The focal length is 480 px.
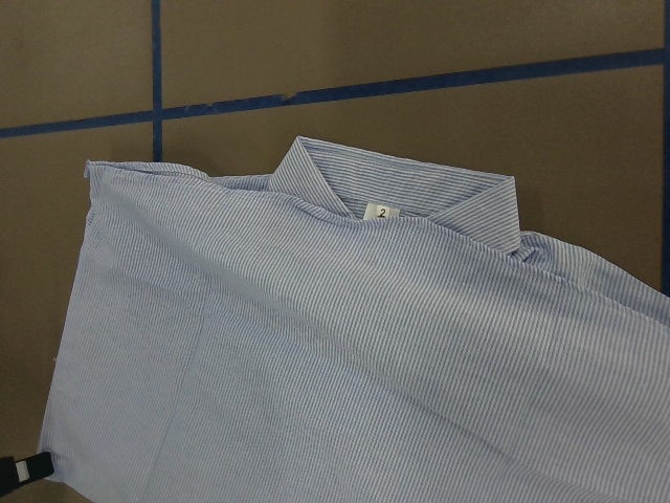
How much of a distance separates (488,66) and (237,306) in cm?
25.3

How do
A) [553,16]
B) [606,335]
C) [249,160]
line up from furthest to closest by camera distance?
[249,160] → [553,16] → [606,335]

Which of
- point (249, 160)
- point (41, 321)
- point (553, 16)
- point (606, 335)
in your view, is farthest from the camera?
point (41, 321)

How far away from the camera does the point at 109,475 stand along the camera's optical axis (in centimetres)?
42.5

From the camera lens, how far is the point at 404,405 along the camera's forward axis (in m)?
0.34

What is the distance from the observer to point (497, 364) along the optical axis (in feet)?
0.99

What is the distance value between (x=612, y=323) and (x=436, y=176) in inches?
5.72

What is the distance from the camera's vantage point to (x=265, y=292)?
1.190ft

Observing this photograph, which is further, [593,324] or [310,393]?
[310,393]

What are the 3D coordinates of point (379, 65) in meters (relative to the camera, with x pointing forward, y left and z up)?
(0.358, -0.032, 0.136)

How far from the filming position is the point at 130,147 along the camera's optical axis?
436 mm

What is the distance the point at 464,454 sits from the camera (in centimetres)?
32.3

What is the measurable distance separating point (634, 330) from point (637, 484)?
0.09 metres

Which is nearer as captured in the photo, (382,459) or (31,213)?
(382,459)

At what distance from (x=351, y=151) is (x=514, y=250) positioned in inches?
5.37

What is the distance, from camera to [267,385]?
1.213 ft

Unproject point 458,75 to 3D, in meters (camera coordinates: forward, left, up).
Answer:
(0.341, -0.086, 0.122)

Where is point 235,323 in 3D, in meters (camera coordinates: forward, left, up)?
(0.379, 0.079, -0.057)

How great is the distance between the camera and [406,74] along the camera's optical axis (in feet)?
1.16

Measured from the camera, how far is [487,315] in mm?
314

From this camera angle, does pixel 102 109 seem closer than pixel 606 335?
No

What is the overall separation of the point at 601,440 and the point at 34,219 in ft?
1.69

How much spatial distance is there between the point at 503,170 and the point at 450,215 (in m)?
0.05
